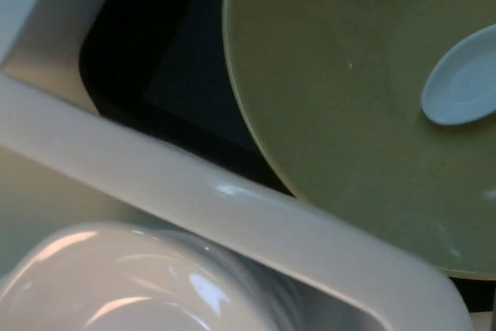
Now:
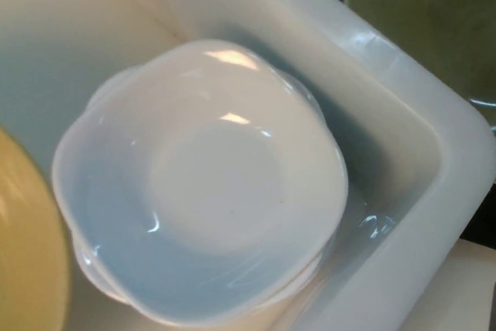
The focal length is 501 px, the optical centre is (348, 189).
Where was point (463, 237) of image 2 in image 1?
[464, 296]
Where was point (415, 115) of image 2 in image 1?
[332, 296]
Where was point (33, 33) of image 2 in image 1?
out of view
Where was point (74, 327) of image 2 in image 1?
out of view
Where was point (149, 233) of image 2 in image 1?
out of view
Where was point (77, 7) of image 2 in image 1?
out of view
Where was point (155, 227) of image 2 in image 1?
out of view
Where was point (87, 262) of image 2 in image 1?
out of view
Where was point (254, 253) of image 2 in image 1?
out of view
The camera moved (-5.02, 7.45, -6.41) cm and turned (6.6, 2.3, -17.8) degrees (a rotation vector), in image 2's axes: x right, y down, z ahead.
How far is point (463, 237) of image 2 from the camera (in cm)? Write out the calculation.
In image 1: (464, 296)
Lens distortion: small
Without the rotation = (464, 296) rotated by (-6.6, -2.3, 17.8) degrees = (399, 385)
Shift in y = 385 − 237 = 148 px
Pixels from centre = 385 − 189 = 196 px
Depth = (focal length × move down − pixels from centre × move ahead) / shift = (501 × 7.45 − 196 × (-6.41)) / 148 = (3732.45 − (-1256.36)) / 148 = 4988.81 / 148 = 33.7 cm
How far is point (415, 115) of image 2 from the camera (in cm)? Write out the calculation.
In image 1: (332, 296)
Lens distortion: small
Without the rotation = (332, 296) rotated by (-6.6, -2.3, 17.8) degrees = (269, 344)
Shift in y = 344 − 115 = 229 px
Pixels from centre = 344 − 189 = 155 px
Depth = (focal length × move down − pixels from centre × move ahead) / shift = (501 × 7.45 − 155 × (-6.41)) / 229 = (3732.45 − (-993.55)) / 229 = 4726 / 229 = 20.6 cm
